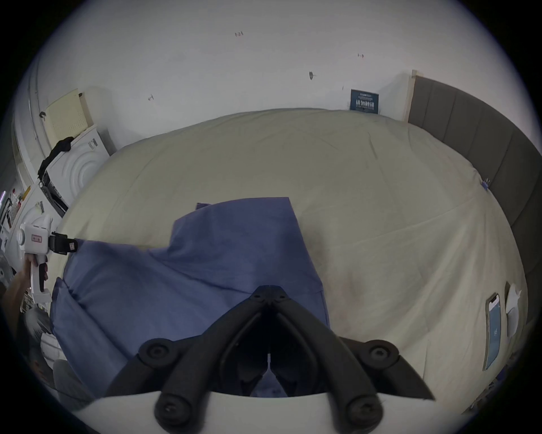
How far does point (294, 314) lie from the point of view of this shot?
7.1 centimeters
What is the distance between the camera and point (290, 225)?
18.8 centimeters
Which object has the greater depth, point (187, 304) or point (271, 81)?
Point (271, 81)
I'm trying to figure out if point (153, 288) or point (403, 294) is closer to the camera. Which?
Point (403, 294)
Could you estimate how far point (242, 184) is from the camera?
27.5 centimeters
